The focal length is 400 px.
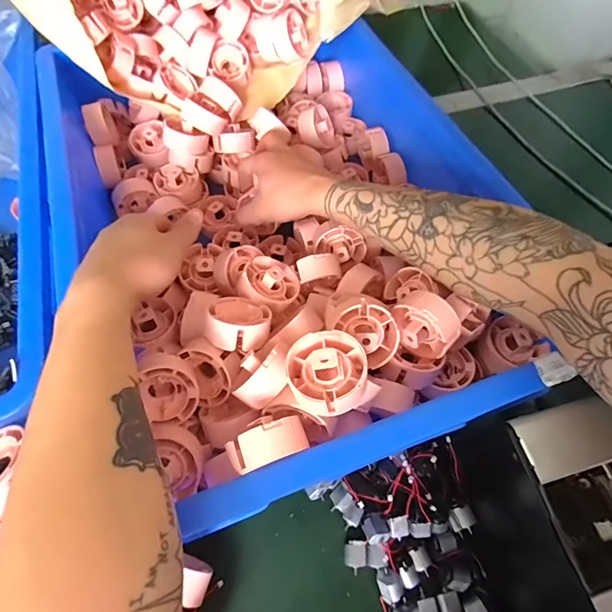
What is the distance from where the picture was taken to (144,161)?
53.6 cm

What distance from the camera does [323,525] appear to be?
1.188 ft

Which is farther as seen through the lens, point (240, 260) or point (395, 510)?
point (240, 260)

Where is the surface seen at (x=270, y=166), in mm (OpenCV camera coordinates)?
(-36, -144, 415)

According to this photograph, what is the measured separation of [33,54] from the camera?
501mm

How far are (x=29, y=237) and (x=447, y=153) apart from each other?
1.361 feet

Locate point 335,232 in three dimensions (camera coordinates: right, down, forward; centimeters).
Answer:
(3.1, -7.7, 41.5)

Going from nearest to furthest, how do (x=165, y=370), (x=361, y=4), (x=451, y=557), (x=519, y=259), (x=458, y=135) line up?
(x=519, y=259), (x=165, y=370), (x=451, y=557), (x=458, y=135), (x=361, y=4)

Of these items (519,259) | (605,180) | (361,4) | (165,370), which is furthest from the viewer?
(605,180)

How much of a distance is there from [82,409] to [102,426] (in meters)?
0.014

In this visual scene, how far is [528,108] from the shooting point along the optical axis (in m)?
0.672

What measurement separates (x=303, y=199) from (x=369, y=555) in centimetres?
33.0

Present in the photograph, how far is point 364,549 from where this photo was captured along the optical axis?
347 millimetres

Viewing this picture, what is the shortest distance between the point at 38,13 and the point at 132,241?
1.062 ft

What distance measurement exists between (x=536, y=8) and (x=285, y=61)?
2.484 feet

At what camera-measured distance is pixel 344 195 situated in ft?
1.201

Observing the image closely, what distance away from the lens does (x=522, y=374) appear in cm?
29.0

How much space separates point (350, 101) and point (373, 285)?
34.9 cm

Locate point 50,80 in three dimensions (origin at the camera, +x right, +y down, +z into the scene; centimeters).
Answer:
(-30.4, -26.8, 47.5)

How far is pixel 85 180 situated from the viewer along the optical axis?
17.60 inches

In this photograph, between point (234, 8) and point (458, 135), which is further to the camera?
point (234, 8)

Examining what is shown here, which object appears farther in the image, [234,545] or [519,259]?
[234,545]

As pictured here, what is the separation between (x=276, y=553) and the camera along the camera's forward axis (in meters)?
0.356
